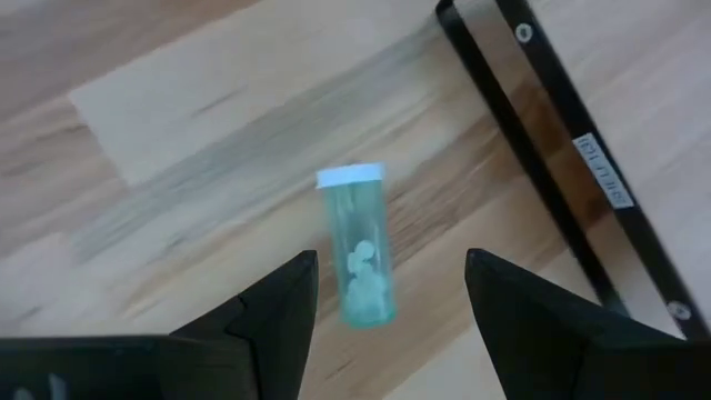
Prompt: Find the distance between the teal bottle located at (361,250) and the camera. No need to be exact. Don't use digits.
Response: fifteen centimetres

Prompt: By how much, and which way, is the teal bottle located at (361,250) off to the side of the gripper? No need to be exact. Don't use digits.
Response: left by one centimetre

